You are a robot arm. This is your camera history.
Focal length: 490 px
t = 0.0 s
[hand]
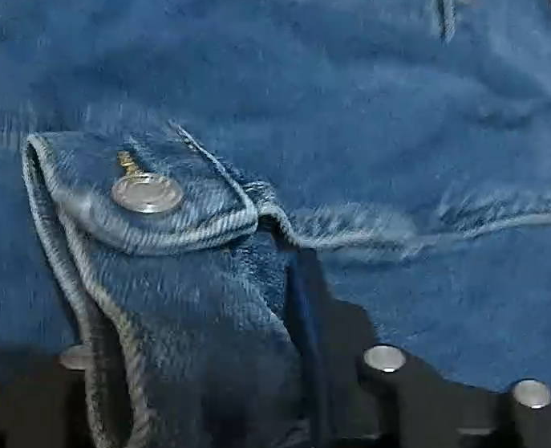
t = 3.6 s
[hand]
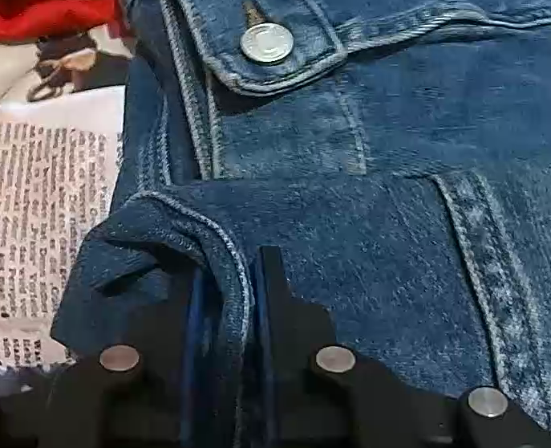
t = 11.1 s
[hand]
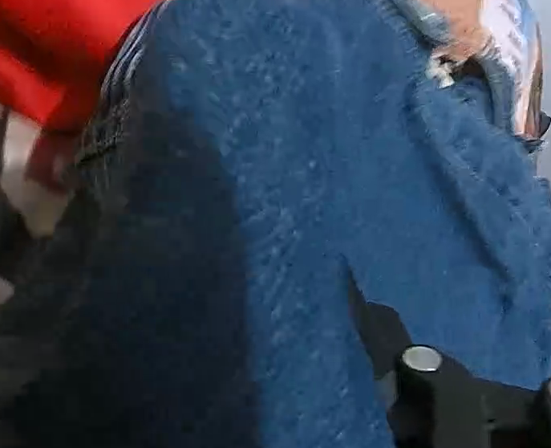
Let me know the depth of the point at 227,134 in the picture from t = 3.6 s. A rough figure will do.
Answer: approximately 5 in
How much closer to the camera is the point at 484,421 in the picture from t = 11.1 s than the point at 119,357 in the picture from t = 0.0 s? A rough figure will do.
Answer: 1 in
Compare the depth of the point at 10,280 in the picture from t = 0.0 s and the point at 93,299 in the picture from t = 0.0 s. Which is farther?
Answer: the point at 10,280 in the picture from t = 0.0 s
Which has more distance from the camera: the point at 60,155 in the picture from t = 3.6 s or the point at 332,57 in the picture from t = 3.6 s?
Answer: the point at 60,155 in the picture from t = 3.6 s
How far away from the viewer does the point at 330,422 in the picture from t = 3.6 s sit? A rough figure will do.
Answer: approximately 3 in
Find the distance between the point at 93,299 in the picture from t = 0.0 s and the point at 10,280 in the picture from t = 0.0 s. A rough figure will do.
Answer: approximately 2 in
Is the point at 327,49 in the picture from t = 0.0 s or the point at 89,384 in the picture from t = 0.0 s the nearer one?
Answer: the point at 89,384 in the picture from t = 0.0 s
